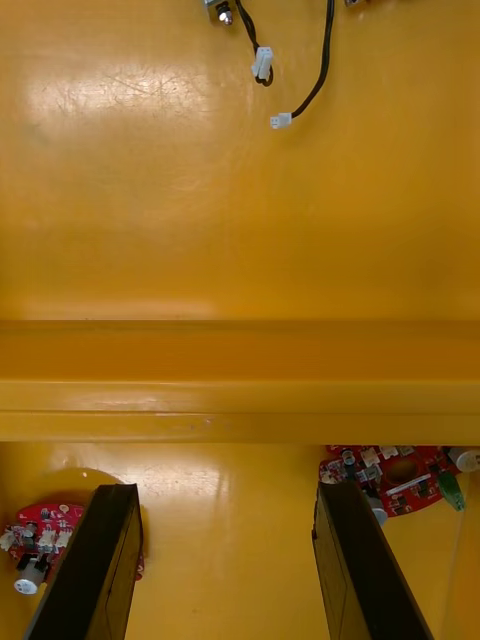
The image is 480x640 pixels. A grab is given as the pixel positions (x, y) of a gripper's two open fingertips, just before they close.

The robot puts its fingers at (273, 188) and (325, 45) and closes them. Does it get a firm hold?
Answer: Yes

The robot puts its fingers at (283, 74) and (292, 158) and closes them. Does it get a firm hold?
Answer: Yes

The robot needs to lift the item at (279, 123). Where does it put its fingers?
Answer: [[277, 96], [313, 126]]

